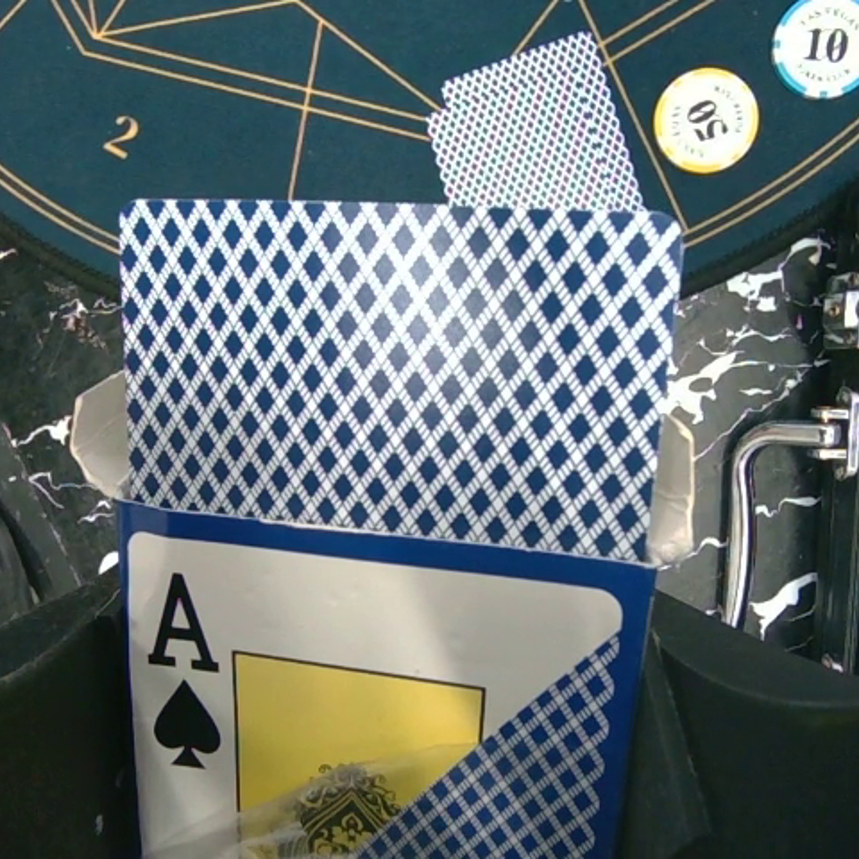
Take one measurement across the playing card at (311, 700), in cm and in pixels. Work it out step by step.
Actual size ≈ 6.0 cm
Endpoints: (131, 679), (627, 738)
Size in the image = √((627 − 131)² + (738 − 679)²) = 499 px
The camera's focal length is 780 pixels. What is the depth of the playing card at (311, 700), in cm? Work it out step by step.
Distance from the camera = focal length × actual size ÷ size in the image = 780 × 6.0 ÷ 499 = 9.4 cm
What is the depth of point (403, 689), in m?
0.089
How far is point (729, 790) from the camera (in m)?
0.066
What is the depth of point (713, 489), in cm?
32.4
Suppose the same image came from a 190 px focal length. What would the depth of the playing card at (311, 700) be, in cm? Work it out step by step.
Distance from the camera = focal length × actual size ÷ size in the image = 190 × 6.0 ÷ 499 = 2.3 cm
